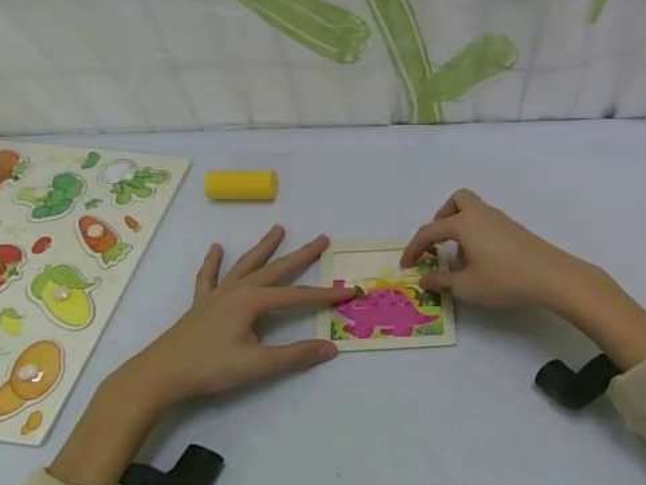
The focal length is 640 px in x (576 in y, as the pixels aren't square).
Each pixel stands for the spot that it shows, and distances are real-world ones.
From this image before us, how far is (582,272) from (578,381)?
82mm

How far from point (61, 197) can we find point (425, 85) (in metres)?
0.357

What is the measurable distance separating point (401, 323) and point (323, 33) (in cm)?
27.1

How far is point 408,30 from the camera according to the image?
53.9 centimetres

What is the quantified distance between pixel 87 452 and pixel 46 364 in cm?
13.1

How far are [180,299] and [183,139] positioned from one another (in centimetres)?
20.3

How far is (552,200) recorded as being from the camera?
56.6 centimetres

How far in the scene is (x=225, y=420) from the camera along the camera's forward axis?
486 mm

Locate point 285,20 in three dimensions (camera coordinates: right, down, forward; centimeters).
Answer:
(-3.0, -20.1, 51.5)

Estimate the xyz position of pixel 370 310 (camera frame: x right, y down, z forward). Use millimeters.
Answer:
(40, 61, 521)

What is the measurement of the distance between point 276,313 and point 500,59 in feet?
1.019

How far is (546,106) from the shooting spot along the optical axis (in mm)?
599

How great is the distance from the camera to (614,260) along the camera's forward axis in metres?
0.559

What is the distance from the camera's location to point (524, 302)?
0.434 metres

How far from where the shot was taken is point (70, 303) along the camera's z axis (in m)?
0.563

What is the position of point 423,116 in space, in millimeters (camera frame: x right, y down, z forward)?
(101, -141, 628)

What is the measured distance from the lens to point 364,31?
530 millimetres

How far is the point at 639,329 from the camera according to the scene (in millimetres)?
389
